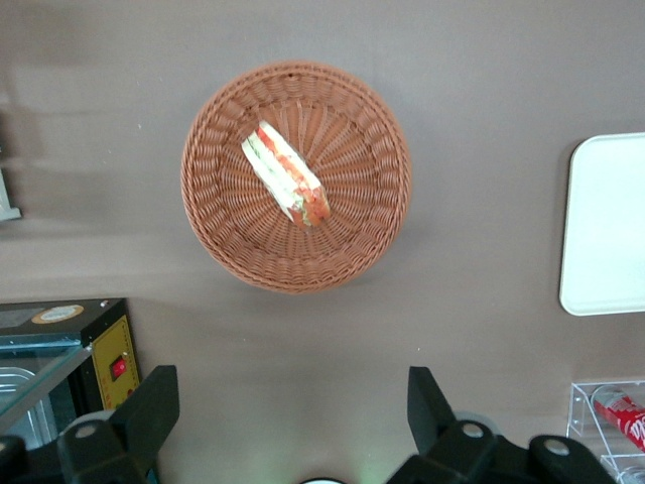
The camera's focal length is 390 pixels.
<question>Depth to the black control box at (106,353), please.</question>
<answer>52.8 cm</answer>
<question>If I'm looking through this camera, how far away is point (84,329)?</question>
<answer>48.7 cm</answer>
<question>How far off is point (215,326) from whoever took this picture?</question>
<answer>60.9 cm</answer>
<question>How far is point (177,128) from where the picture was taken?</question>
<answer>53.4 cm</answer>
